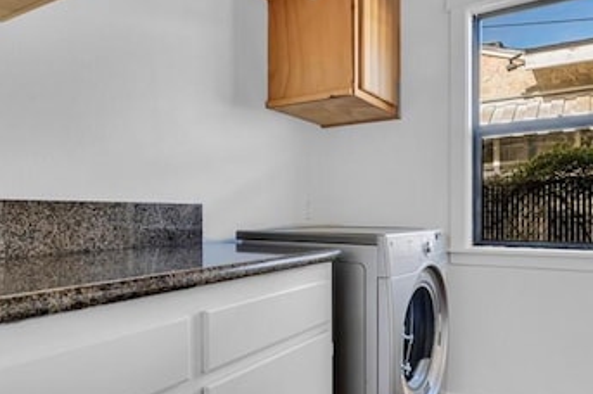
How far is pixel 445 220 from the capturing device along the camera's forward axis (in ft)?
7.42

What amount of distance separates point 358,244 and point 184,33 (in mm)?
1086

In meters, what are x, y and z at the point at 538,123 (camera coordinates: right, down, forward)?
(1.14, -0.34, 2.12)

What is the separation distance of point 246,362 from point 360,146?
1.59 m

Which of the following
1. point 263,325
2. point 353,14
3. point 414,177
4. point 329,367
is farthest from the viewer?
point 414,177

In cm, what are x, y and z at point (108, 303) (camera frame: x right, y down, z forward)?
(-35, 20, 91)

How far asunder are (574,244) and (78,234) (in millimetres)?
2008

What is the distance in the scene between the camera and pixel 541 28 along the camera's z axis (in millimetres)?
2159

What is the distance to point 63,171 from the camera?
1492 millimetres

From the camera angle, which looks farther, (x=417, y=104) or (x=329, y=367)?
(x=417, y=104)

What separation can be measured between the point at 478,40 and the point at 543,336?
1449mm

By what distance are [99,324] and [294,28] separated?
1599 mm

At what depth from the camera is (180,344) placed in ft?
3.35

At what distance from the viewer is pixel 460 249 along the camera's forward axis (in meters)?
2.22

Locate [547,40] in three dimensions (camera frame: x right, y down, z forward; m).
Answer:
(1.19, -0.73, 2.15)

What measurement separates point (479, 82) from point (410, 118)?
1.24 ft

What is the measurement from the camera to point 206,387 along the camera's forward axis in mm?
1071

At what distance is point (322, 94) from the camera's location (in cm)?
202

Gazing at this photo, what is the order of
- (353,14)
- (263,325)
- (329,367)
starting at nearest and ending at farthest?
(263,325), (329,367), (353,14)

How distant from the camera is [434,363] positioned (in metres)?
2.00

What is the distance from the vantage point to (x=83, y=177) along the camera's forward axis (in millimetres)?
1545

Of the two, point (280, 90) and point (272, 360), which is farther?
point (280, 90)

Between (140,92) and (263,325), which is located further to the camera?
(140,92)
